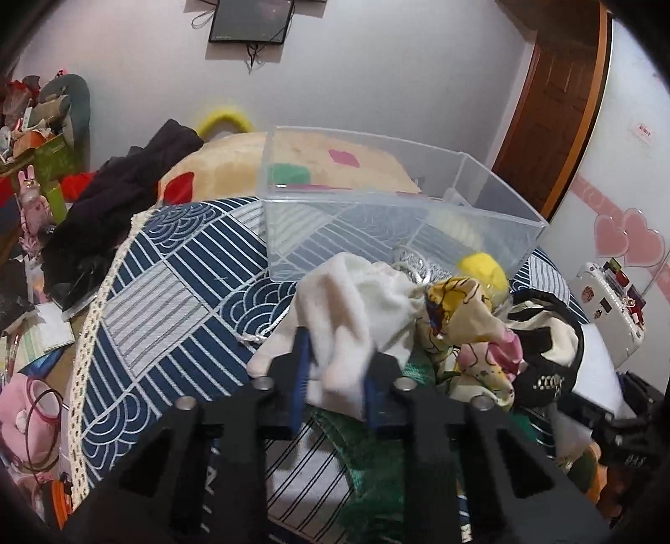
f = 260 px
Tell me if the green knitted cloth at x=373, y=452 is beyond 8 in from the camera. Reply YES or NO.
NO
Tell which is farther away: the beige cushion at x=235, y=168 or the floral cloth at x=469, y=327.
The beige cushion
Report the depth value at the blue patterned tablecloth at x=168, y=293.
About 6.2 in
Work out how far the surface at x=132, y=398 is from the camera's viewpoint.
About 4.0 in
